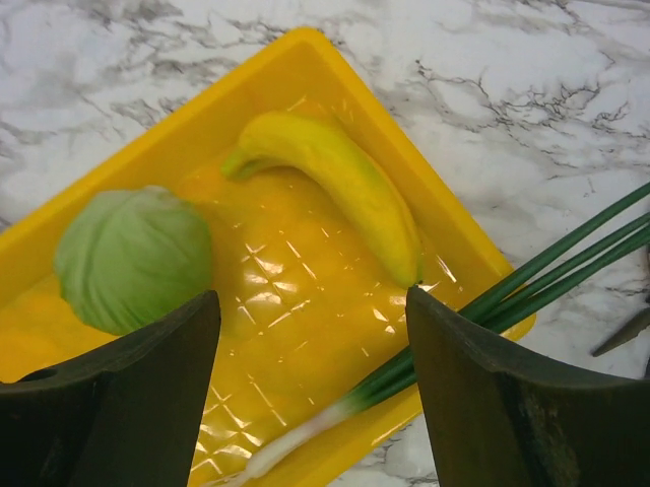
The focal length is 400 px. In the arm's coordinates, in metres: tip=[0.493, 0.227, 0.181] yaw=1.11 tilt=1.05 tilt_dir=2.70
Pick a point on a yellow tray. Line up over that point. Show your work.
Yellow tray: at (315, 309)
Going straight down, the gripper lands at: (327, 308)
Gap right in the image ≈ -0.009 m
Gap up in the image ≈ -0.001 m
Image right, in the arm's axes = (cos(yaw), sin(yaw)) = (cos(1.11), sin(1.11)) = (0.445, 0.896)
Image up, in the arm's axes = (-sin(yaw), cos(yaw)) = (-0.896, 0.445)
Move = gap right × image right + gap up × image up = -0.009 × (0.445, 0.896) + (-0.001) × (-0.896, 0.445) = (-0.003, -0.009) m
New position = tip + move = (0.493, 0.227) + (-0.003, -0.009) = (0.490, 0.218) m
Length of the move = √((-0.003)² + (-0.009)²) = 0.009 m
Lined up before the move (within 0.02 m)? 0.009 < 0.02, so yes
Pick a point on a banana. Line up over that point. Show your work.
Banana: at (301, 142)
Going straight down, the gripper lands at: (327, 308)
Gap right in the image ≈ -0.012 m
Gap up in the image ≈ 0.101 m
Image right, in the arm's axes = (cos(yaw), sin(yaw)) = (cos(1.11), sin(1.11)) = (0.445, 0.896)
Image up, in the arm's axes = (-sin(yaw), cos(yaw)) = (-0.896, 0.445)
Move = gap right × image right + gap up × image up = -0.012 × (0.445, 0.896) + 0.101 × (-0.896, 0.445) = (-0.096, 0.034) m
New position = tip + move = (0.493, 0.227) + (-0.096, 0.034) = (0.397, 0.261) m
Length of the move = √((-0.096)² + 0.034²) = 0.102 m
Lined up before the move (within 0.02 m)? 0.102 ≥ 0.02, so no
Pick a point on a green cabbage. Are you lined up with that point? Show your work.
Green cabbage: at (134, 256)
Going straight down, the gripper lands at: (327, 308)
Gap right in the image ≈ -0.107 m
Gap up in the image ≈ 0.028 m
Image right, in the arm's axes = (cos(yaw), sin(yaw)) = (cos(1.11), sin(1.11)) = (0.445, 0.896)
Image up, in the arm's axes = (-sin(yaw), cos(yaw)) = (-0.896, 0.445)
Move = gap right × image right + gap up × image up = -0.107 × (0.445, 0.896) + 0.028 × (-0.896, 0.445) = (-0.073, -0.083) m
New position = tip + move = (0.493, 0.227) + (-0.073, -0.083) = (0.420, 0.144) m
Length of the move = √((-0.073)² + (-0.083)²) = 0.111 m
Lined up (within 0.02 m)? 0.111 ≥ 0.02, so no
